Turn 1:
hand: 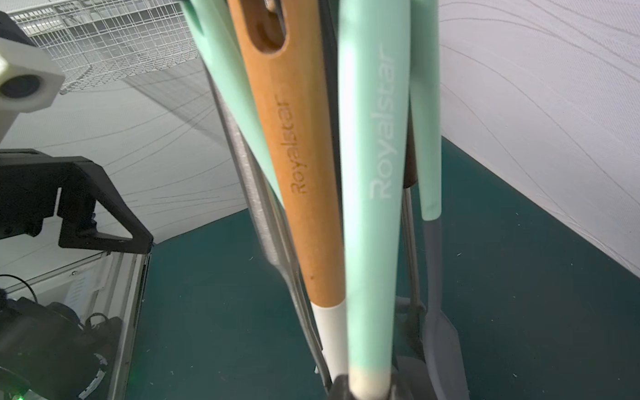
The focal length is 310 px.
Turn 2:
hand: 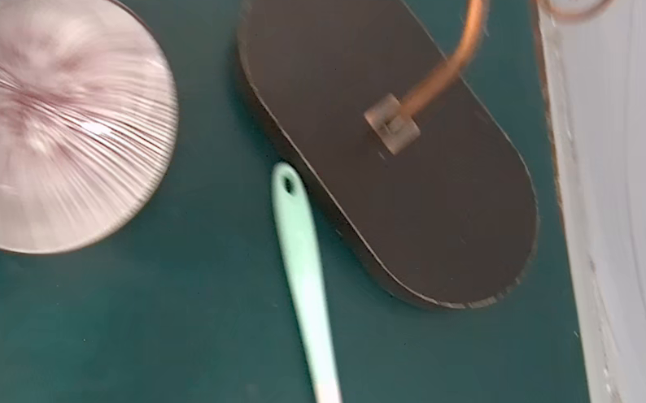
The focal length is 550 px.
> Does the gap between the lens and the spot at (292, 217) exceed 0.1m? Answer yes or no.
yes
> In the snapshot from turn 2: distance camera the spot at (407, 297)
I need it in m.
0.316
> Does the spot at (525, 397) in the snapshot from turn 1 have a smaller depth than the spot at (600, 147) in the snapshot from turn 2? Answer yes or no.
yes
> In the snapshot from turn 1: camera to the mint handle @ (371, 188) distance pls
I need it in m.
0.072
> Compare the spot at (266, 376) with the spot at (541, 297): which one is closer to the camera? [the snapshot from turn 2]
spot at (266, 376)
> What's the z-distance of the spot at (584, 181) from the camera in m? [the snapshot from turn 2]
0.419
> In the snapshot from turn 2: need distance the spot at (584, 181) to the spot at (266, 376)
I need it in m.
0.261
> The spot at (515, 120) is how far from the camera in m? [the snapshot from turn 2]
0.401
